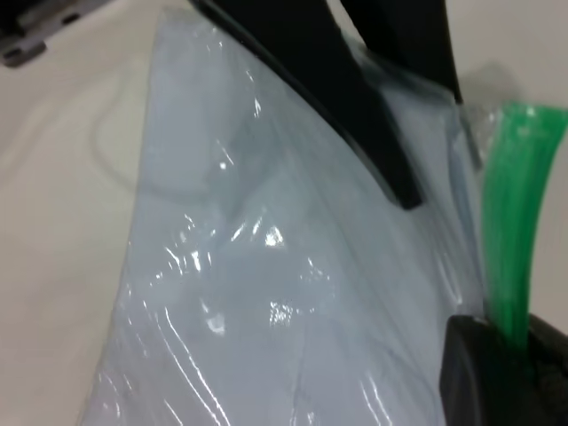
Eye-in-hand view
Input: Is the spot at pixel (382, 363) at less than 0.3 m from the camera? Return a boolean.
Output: true
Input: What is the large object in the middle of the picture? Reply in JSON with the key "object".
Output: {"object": "plastic bag"}
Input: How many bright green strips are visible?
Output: One green strip
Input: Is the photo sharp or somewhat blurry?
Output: The photo is somewhat blurry and lacks fine detail.
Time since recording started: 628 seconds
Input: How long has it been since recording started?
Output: 628 seconds
